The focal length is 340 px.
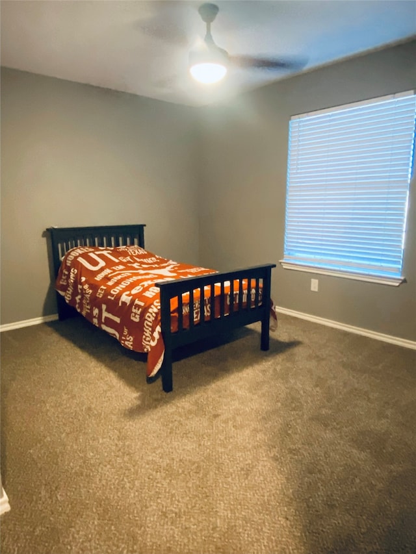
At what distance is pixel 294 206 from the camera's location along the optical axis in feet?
11.3

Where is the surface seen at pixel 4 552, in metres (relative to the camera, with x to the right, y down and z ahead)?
(-0.70, 0.95, 1.19)

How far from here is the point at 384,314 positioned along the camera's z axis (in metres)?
2.90

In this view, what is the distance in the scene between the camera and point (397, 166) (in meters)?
2.68

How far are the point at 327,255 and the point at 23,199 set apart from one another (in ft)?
9.35

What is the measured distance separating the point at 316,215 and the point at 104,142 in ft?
7.40

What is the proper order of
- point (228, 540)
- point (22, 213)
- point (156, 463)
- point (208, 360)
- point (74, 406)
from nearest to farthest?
1. point (228, 540)
2. point (156, 463)
3. point (74, 406)
4. point (208, 360)
5. point (22, 213)

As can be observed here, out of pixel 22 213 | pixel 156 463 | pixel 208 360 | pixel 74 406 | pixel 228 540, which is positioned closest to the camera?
pixel 228 540

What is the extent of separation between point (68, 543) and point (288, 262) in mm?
2889

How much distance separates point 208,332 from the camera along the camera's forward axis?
7.73ft

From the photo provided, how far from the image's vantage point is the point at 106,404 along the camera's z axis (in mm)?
2031

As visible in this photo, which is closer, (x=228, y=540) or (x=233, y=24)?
(x=228, y=540)

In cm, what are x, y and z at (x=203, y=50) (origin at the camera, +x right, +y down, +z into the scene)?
(-3, -146, 222)

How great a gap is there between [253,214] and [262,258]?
496 mm

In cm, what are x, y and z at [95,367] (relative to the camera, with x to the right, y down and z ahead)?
(-81, 65, 249)

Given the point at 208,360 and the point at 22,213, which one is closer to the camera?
the point at 208,360

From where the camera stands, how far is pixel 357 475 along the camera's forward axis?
1.51 metres

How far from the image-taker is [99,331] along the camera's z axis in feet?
10.3

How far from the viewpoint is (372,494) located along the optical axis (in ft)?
4.66

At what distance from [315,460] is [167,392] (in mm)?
937

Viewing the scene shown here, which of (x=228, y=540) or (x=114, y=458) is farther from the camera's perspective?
(x=114, y=458)

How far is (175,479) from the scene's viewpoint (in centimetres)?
150

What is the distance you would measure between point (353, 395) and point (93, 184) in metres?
3.02
